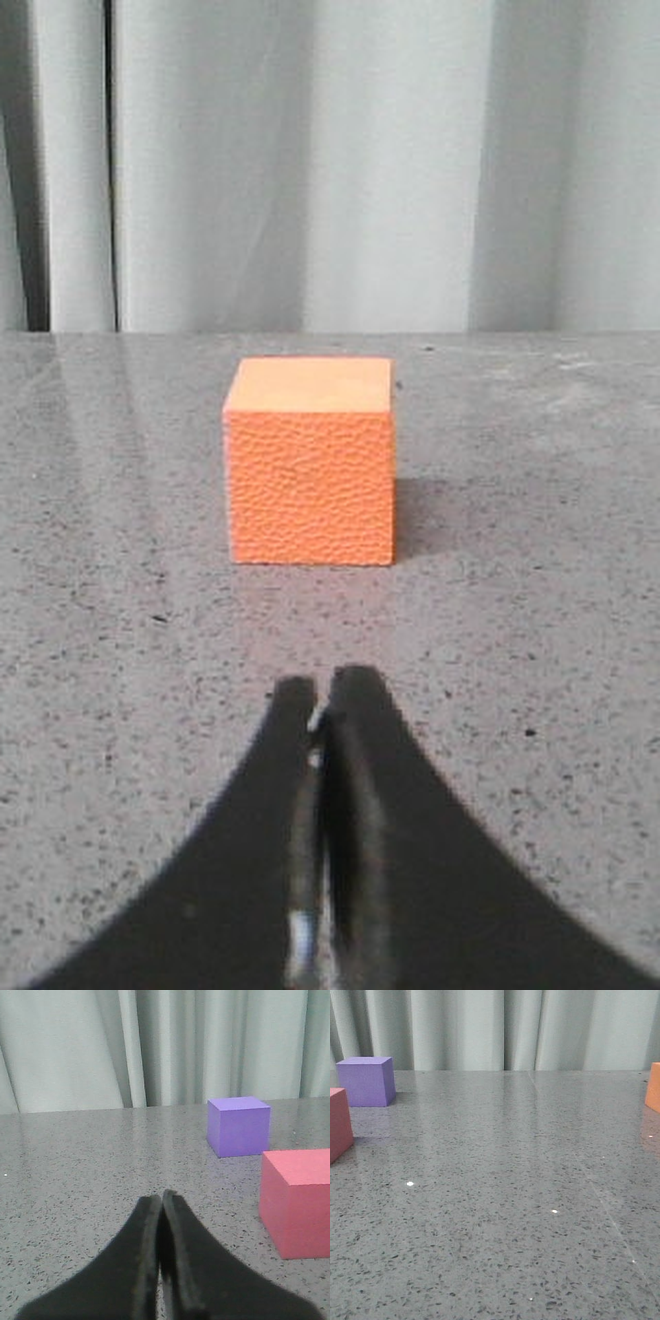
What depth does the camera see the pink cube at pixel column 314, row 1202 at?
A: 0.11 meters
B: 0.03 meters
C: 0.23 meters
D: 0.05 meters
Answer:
C
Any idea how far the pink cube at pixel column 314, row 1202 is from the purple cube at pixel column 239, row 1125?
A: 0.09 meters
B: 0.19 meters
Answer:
B
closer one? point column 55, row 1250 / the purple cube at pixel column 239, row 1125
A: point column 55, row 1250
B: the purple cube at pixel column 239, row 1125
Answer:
A
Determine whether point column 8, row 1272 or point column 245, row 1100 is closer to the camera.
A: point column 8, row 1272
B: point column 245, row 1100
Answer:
A
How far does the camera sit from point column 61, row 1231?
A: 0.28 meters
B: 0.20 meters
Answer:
A
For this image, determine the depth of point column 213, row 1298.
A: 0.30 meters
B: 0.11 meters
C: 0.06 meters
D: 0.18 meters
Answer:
C
